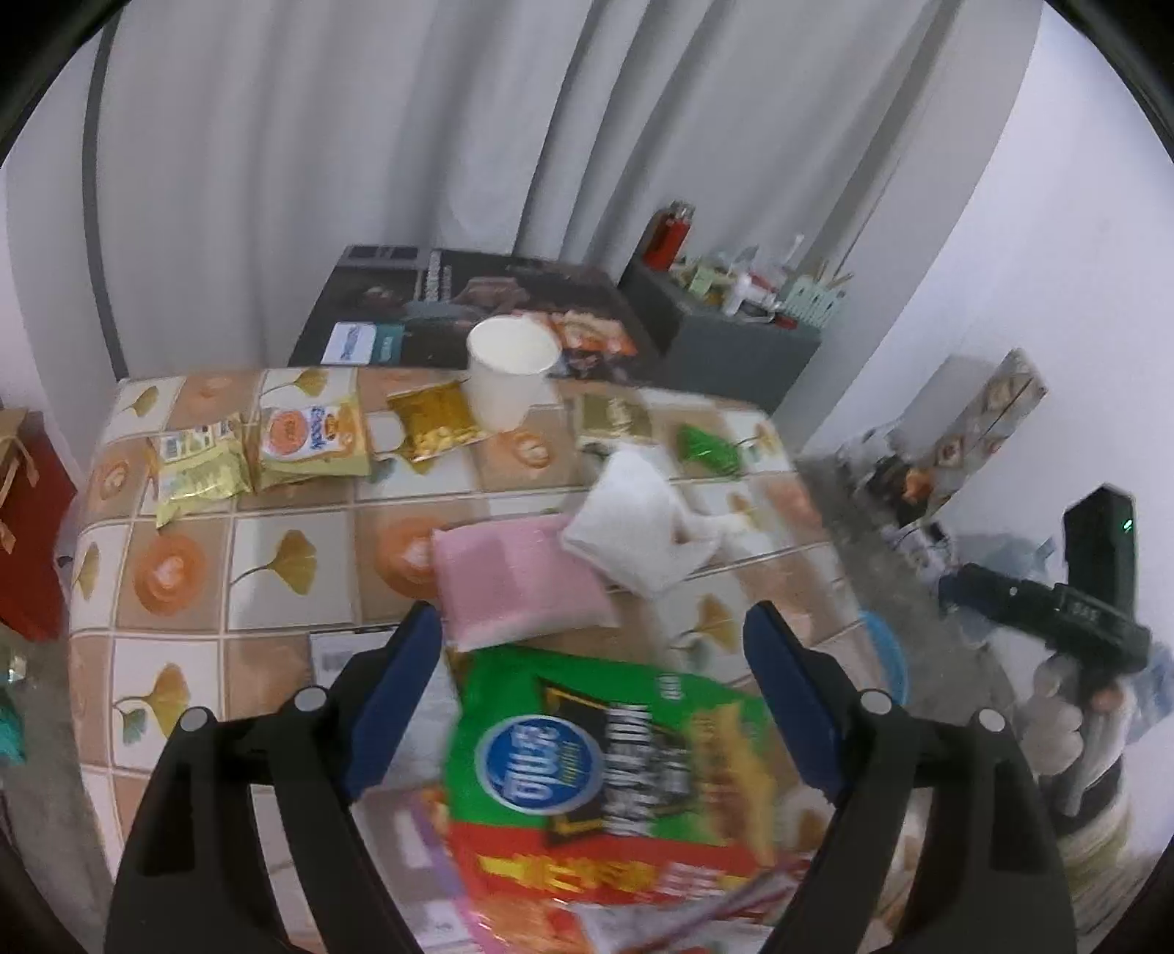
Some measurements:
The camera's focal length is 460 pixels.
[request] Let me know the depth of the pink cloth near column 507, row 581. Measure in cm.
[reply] About 27.7 centimetres.
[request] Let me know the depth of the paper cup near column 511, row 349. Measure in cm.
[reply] About 35.1 centimetres.
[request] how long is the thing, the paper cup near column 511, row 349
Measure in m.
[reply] About 0.098 metres.
